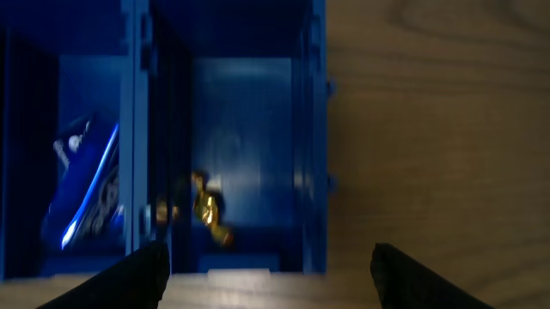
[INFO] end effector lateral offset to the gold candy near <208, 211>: Left: 52 millimetres.
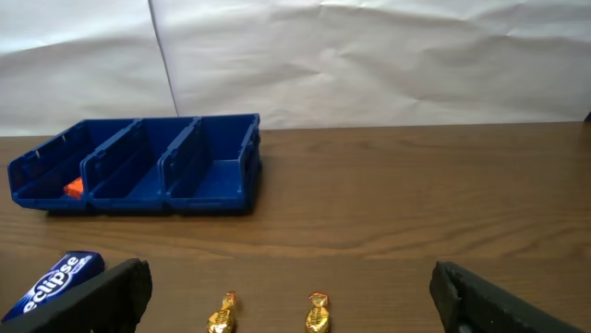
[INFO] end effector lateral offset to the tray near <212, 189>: Left: 123 millimetres.
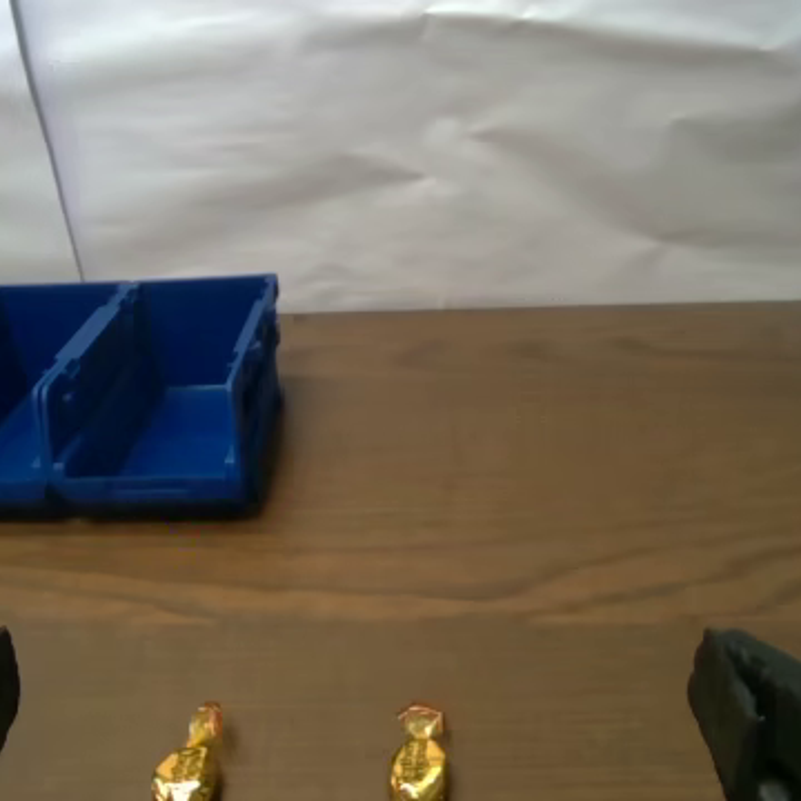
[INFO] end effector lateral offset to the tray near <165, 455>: Left: 123 millimetres.
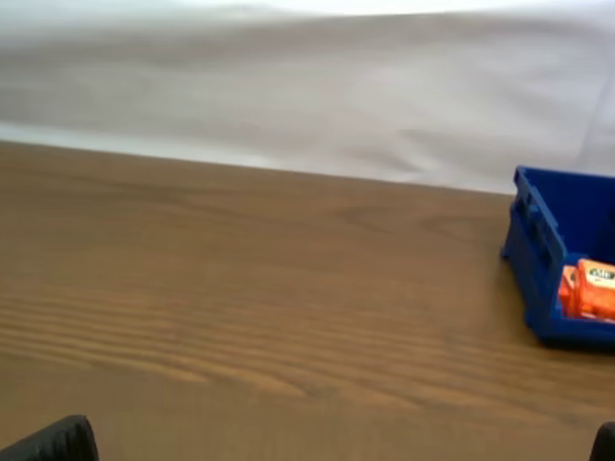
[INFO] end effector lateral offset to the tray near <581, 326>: Right: 157 millimetres.
